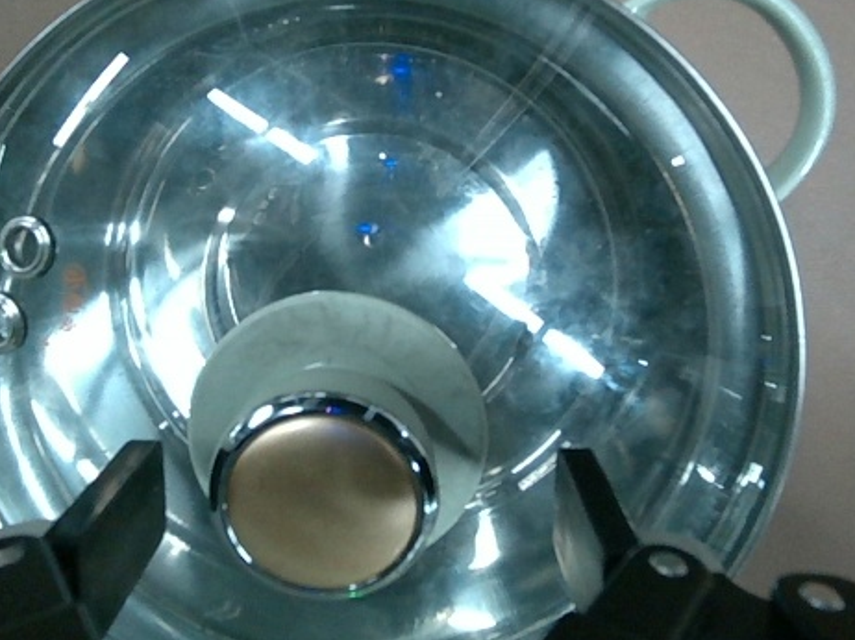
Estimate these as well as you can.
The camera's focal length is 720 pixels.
* **width of the copper-toned knob:** 3.9 centimeters.
* **viewer distance to the copper-toned knob:** 13.8 centimeters.
